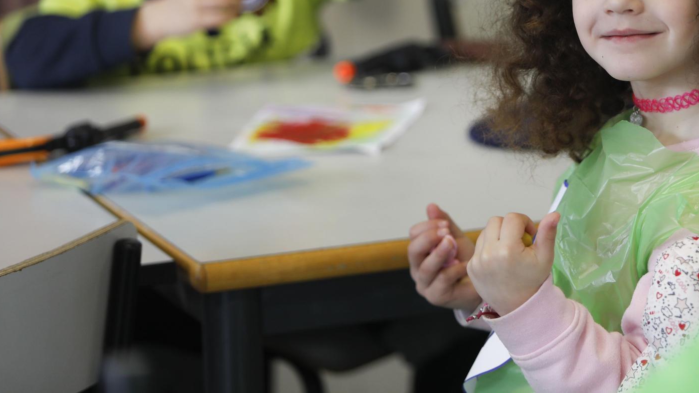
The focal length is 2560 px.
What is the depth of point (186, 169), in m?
2.029
